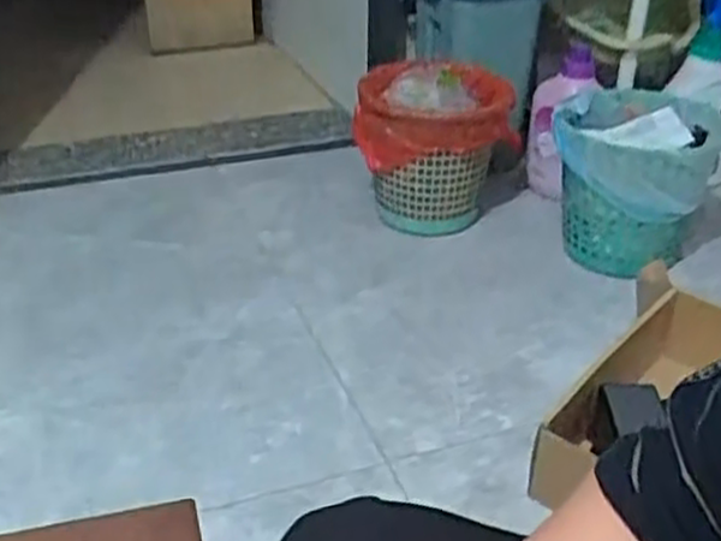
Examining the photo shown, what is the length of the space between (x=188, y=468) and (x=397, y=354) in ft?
1.09

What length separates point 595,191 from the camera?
52.06 inches

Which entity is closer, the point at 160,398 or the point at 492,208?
the point at 160,398

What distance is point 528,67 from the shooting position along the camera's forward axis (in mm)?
1491

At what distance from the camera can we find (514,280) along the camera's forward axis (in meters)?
1.41

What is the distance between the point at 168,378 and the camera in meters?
1.20

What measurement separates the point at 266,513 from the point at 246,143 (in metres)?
0.94

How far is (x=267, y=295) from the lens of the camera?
1.32 meters

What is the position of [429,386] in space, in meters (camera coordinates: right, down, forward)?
(0.090, 0.152, 1.188)

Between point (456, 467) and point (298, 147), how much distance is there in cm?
89.3

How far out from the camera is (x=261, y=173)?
5.522ft

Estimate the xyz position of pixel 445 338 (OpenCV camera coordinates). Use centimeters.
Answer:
(11.8, 9.5, 126.7)

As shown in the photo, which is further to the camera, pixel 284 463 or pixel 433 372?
pixel 433 372

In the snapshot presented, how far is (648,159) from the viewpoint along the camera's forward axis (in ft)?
4.11

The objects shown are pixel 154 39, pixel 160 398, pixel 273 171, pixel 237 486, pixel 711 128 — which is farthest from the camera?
pixel 154 39

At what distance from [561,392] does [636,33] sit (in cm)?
63.5

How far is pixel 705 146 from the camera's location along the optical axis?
4.239 feet

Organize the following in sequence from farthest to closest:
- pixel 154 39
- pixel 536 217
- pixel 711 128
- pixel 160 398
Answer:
1. pixel 154 39
2. pixel 536 217
3. pixel 711 128
4. pixel 160 398

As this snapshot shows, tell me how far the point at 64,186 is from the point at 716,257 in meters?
1.11

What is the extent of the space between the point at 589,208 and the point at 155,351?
2.155ft

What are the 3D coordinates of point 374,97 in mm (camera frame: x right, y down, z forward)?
(21, -266, 1402)

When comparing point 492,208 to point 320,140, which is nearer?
point 492,208

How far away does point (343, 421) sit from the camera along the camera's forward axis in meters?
1.12
